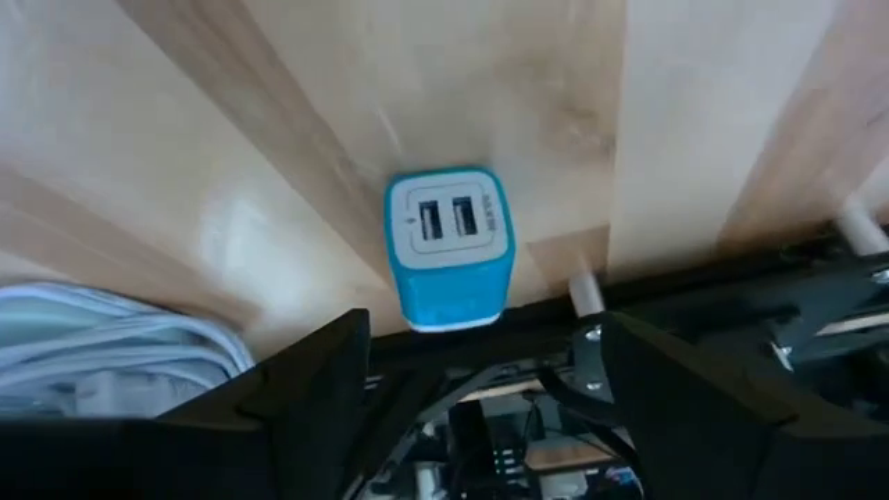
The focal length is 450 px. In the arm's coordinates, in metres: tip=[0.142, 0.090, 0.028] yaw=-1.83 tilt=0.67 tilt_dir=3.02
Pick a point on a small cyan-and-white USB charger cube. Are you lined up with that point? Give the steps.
Small cyan-and-white USB charger cube: at (449, 224)
Spot straight below the gripper: (478, 267)
Gap right in the picture ≈ -0.007 m
Gap up in the picture ≈ 0.004 m
Picture right, in the arm's axes = (cos(yaw), sin(yaw)) = (cos(-1.83), sin(-1.83)) = (-0.256, -0.967)
Picture up, in the arm's axes = (-sin(yaw), cos(yaw)) = (0.967, -0.256)
Move = gap right · picture right + gap up · picture up = -0.007 · (-0.256, -0.967) + 0.004 · (0.967, -0.256) = (0.006, 0.006) m
Target = tip + move = (0.142, 0.090) + (0.006, 0.006) = (0.148, 0.096) m
Length of the move = √(0.006² + 0.006²) = 0.008 m
Lined up (within 0.02 m)? 0.008 < 0.02, so yes
